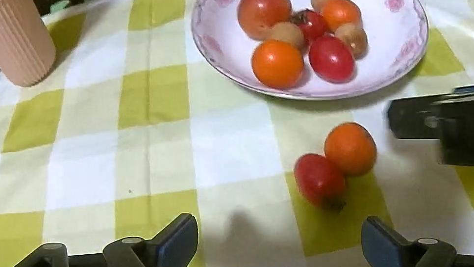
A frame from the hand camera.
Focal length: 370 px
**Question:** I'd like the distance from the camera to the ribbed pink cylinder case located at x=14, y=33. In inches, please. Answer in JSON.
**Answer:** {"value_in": 9.2}

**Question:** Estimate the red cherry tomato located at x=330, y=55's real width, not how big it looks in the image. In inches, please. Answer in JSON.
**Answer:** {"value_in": 1.2}

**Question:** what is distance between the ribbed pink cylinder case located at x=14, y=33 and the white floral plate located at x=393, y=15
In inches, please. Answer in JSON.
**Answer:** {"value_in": 12.6}

